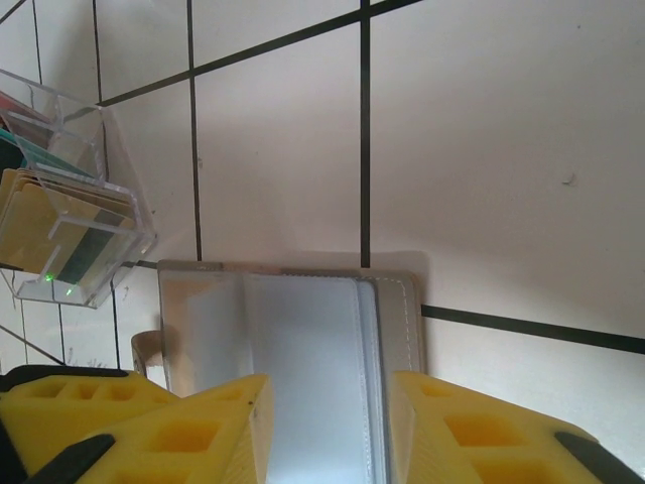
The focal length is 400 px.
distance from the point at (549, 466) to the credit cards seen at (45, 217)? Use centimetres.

~24.4 cm

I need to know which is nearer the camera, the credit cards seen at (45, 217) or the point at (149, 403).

The point at (149, 403)

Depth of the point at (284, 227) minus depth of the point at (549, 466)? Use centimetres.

~11.1 cm

